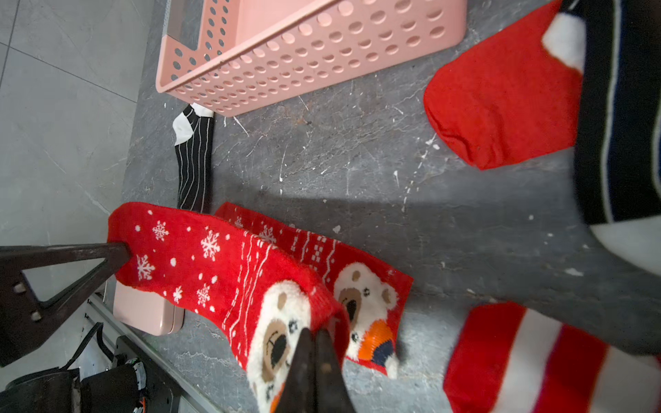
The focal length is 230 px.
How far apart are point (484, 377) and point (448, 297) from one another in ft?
0.14

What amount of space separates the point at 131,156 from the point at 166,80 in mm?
333

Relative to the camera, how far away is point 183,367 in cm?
29.8

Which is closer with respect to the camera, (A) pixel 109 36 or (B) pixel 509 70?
(B) pixel 509 70

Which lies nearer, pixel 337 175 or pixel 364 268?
pixel 364 268

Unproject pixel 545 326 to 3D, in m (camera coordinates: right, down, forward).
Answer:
(0.119, 0.058, 0.121)

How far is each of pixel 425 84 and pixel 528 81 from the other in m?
0.06

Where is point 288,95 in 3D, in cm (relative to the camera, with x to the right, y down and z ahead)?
(-3.1, -10.9, 24.2)

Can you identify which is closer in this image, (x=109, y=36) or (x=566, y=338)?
(x=566, y=338)

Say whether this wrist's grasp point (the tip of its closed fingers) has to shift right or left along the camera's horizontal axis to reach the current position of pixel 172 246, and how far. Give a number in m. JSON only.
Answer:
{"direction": "left", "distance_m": 0.129}

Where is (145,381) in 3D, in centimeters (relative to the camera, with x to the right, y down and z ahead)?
(-24.4, 23.0, 32.6)

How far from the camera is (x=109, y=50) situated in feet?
1.76

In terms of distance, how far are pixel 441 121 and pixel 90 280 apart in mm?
298

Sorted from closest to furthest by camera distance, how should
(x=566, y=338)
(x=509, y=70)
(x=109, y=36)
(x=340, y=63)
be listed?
(x=566, y=338), (x=509, y=70), (x=340, y=63), (x=109, y=36)

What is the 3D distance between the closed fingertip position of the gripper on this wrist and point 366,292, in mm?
79

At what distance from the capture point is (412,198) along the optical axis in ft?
0.56

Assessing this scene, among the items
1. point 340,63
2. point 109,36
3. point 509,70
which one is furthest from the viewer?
point 109,36

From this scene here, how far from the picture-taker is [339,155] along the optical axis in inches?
8.29

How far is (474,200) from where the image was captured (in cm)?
15.1

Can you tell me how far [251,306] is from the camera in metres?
0.16

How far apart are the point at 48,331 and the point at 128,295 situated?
0.19m

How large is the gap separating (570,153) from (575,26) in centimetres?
6.4

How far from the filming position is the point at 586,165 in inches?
4.76

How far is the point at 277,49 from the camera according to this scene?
17.3 cm

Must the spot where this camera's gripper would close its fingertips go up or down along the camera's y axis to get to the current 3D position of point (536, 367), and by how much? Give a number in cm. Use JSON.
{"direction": "down", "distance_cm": 2.7}

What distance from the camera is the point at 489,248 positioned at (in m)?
0.14

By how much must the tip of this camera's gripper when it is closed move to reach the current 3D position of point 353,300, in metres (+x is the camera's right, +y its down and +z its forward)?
(0.025, 0.012, 0.071)
